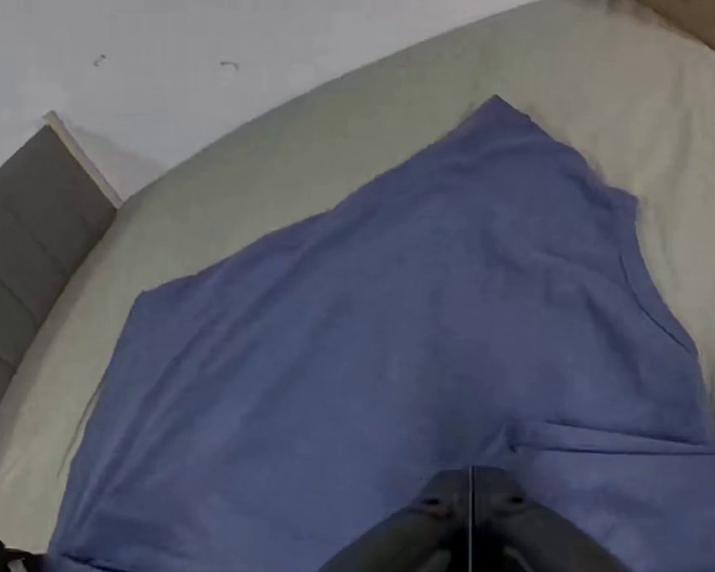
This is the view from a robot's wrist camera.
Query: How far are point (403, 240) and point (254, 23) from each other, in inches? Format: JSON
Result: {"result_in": 35}
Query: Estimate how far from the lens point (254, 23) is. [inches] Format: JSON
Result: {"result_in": 41}
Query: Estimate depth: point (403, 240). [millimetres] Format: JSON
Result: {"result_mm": 464}
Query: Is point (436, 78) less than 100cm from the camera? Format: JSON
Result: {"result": true}
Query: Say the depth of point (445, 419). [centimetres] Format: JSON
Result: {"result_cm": 31}
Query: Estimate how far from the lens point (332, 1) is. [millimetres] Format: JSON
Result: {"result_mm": 988}
